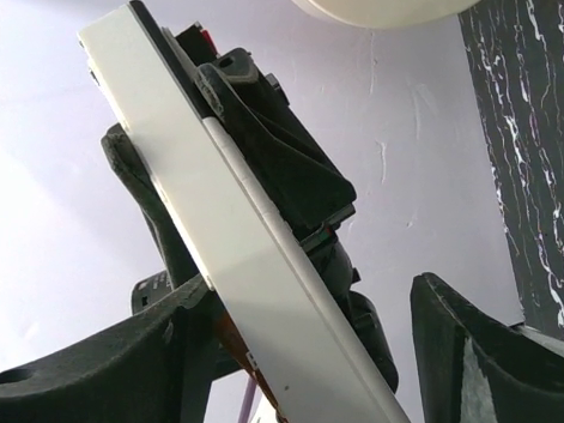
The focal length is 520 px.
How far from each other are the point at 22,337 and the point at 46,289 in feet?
0.237

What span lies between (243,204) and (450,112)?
26.00 inches

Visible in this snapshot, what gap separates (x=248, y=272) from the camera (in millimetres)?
120

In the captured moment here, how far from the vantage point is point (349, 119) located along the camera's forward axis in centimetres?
73.1

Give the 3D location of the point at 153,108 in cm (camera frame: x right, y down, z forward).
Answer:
(-3.4, -2.7, 14.4)

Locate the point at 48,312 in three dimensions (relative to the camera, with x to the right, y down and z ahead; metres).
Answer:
(-0.316, 0.138, 0.747)

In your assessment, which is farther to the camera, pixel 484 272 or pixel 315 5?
pixel 484 272

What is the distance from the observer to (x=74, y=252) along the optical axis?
29.53 inches

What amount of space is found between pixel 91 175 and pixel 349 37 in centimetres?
40.9

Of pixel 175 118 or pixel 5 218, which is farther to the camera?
pixel 5 218

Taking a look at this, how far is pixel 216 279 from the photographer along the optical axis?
0.122 meters

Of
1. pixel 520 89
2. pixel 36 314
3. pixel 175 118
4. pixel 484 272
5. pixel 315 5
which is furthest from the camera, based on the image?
pixel 36 314

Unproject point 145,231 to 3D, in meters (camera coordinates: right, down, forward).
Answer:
(-0.185, 0.028, 0.744)

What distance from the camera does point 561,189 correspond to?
0.504m

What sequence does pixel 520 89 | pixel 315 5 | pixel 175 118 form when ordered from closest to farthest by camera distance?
pixel 175 118 < pixel 315 5 < pixel 520 89

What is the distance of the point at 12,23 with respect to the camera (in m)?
0.774

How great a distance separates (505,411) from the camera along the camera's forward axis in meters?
0.059

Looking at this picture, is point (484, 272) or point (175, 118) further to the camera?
point (484, 272)

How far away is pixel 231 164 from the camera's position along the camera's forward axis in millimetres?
131

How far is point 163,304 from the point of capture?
4.72 inches

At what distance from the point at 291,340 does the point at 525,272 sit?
24.10 inches

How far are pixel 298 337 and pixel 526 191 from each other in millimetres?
560

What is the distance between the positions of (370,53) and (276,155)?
62.8 cm
